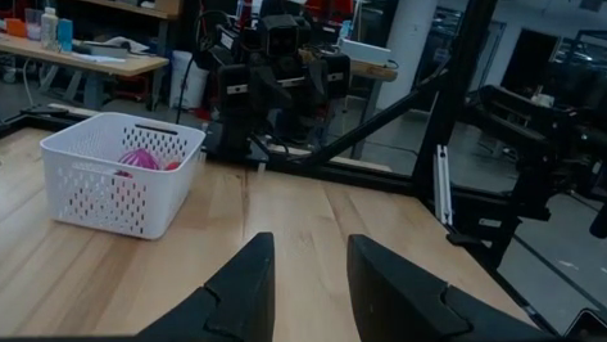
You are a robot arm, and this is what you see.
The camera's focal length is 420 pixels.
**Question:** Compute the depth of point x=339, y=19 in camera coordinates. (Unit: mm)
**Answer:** Estimated at 3628 mm.

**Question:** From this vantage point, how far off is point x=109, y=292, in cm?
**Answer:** Close to 35.2 cm.

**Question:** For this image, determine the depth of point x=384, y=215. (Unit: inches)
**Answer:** Its depth is about 27.3 in.

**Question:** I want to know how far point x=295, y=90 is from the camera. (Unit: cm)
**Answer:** It's 60.6 cm away.

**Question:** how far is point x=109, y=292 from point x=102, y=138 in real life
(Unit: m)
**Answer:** Somewhere around 0.275 m.

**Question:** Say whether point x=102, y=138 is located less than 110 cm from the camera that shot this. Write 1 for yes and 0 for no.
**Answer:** 1

